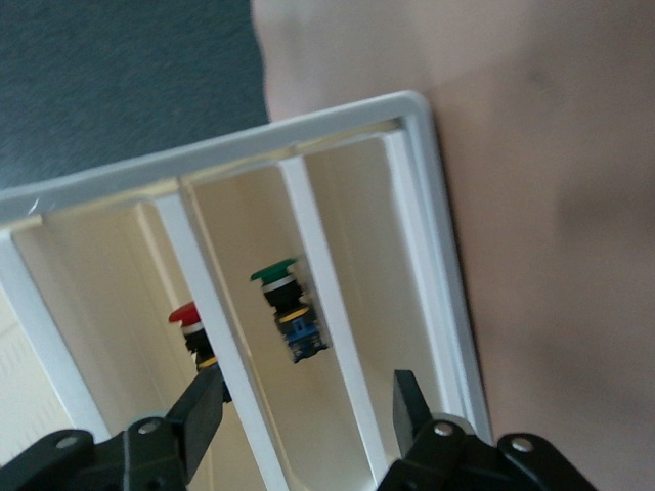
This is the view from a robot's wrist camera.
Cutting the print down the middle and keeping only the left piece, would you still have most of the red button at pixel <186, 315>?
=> yes
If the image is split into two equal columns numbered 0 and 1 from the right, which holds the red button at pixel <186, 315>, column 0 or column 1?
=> column 1
